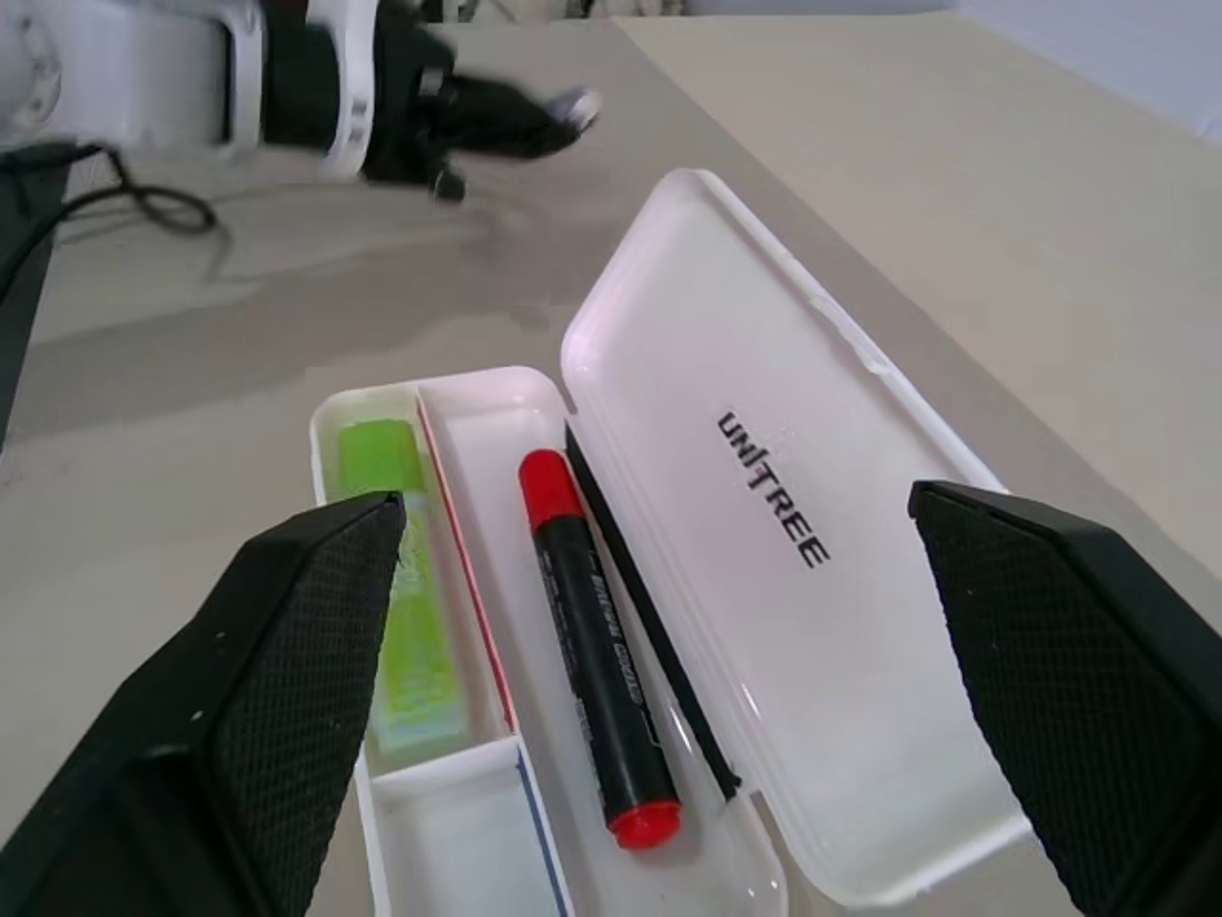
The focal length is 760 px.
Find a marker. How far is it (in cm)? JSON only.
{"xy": [638, 793], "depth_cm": 18.2}
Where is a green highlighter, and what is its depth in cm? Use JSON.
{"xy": [417, 717], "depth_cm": 20.0}
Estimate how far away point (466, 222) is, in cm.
40.4
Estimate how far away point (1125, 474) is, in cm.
31.9
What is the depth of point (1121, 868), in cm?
6.3
